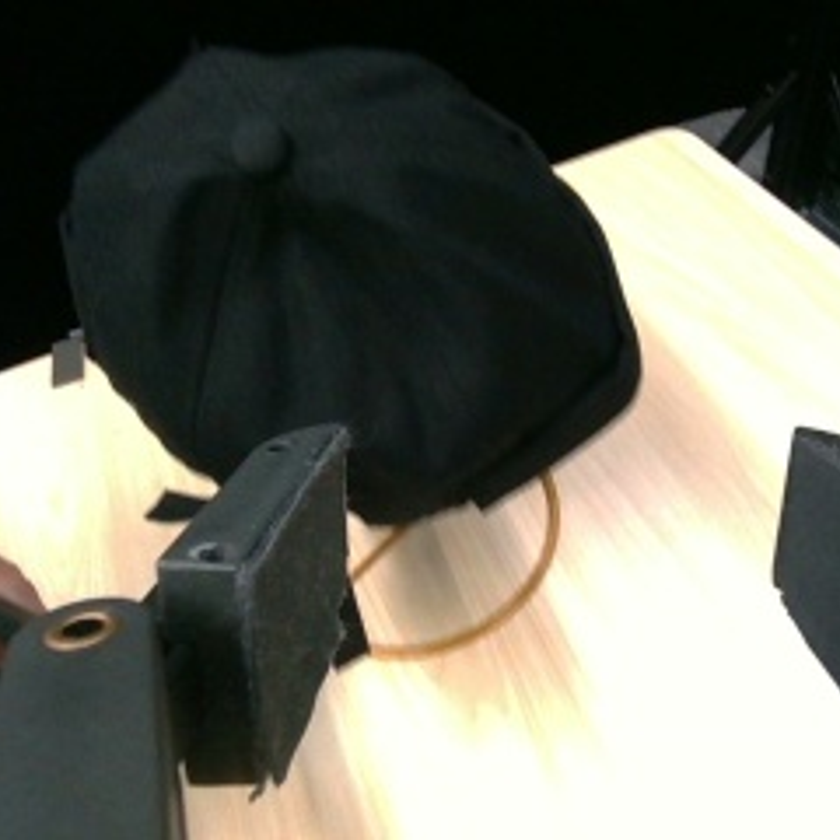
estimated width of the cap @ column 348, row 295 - 15.1 centimetres.
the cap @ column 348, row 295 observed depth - 22.5 centimetres.
